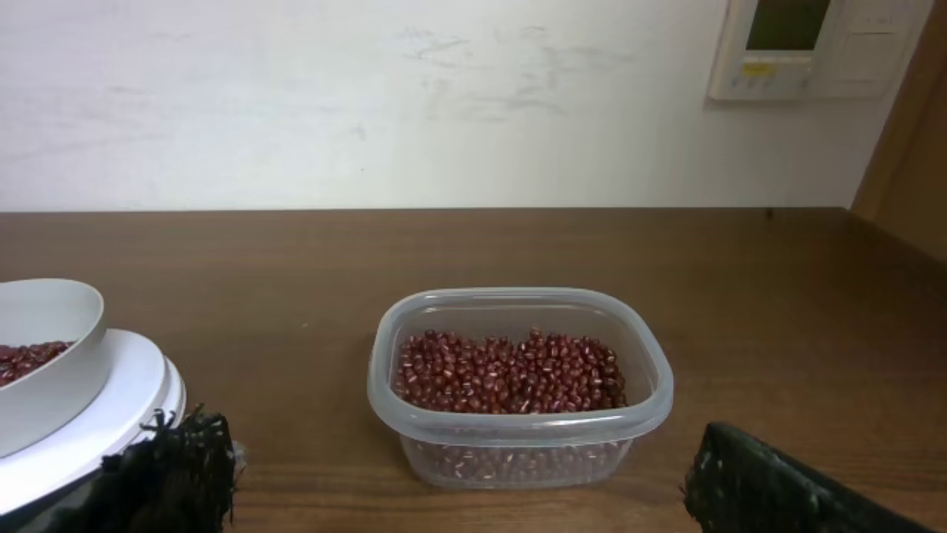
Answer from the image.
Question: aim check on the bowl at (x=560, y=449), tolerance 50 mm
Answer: no

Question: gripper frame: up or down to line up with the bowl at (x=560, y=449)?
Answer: down

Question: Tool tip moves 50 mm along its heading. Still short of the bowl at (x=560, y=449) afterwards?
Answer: yes

